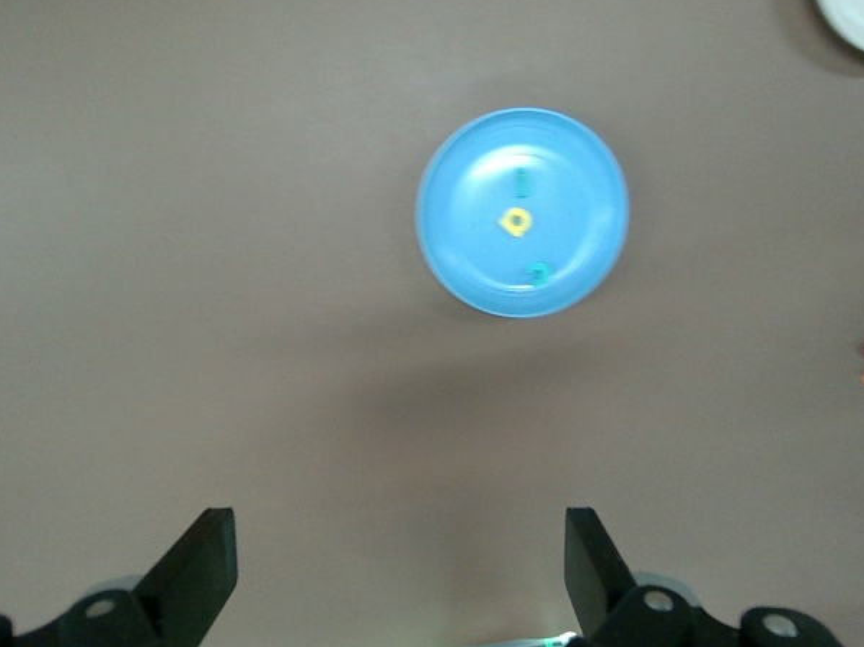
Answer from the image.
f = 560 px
Question: distance from fingertips to the blue plate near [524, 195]?
1) 0.42 m
2) 0.24 m
3) 0.75 m
Answer: 1

